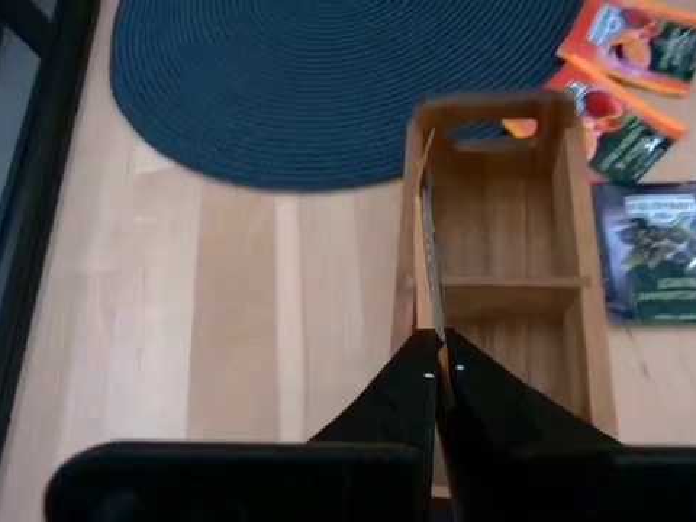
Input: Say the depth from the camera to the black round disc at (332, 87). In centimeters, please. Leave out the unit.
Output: 30.7
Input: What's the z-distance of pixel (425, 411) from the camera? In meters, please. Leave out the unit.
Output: 0.064
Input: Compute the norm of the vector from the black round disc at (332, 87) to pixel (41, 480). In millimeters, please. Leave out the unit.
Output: 269
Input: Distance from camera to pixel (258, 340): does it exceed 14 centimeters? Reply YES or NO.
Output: YES
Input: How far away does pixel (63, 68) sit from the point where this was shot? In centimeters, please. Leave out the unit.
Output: 36.2
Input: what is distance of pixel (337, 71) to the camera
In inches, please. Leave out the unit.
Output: 12.3
